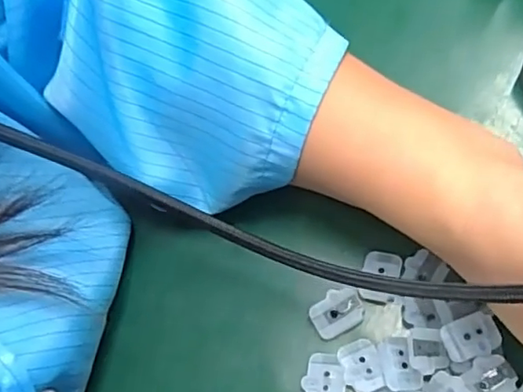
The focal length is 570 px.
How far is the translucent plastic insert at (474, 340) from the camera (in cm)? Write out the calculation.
Endpoints: (445, 348), (497, 327)
Real span ≈ 2.2 cm
Span in the image = √((497 - 445)² + (348 - 327)²) = 56 px
Distance = focal length · real span / span in the image = 570 · 2.2 / 56 = 22.4 cm
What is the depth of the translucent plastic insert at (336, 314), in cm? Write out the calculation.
Endpoints: (311, 324), (360, 299)
Real span ≈ 2.3 cm
Span in the image = √((360 - 311)² + (324 - 299)²) = 55 px
Distance = focal length · real span / span in the image = 570 · 2.3 / 55 = 23.8 cm
